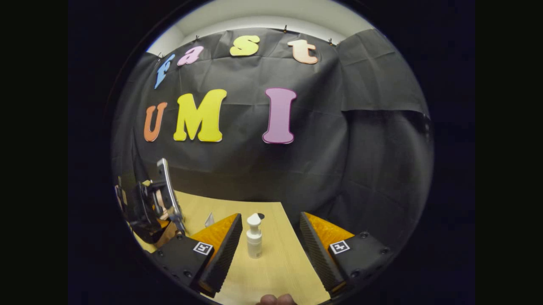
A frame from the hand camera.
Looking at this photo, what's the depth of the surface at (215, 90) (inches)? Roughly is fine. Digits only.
25

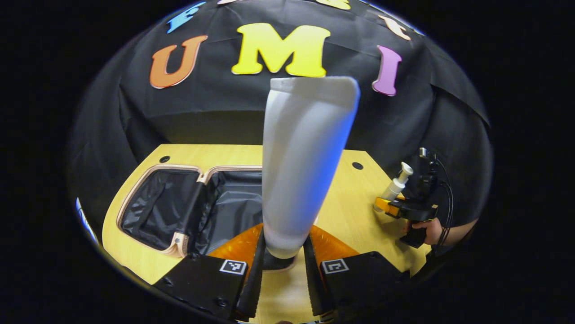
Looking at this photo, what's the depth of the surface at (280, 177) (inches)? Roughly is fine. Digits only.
3

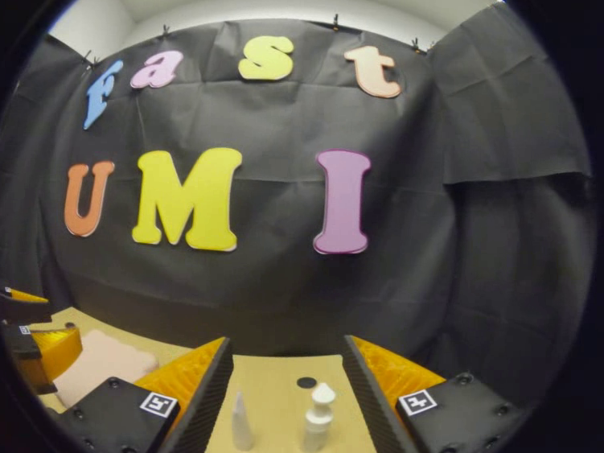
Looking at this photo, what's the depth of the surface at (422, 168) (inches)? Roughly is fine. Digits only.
32

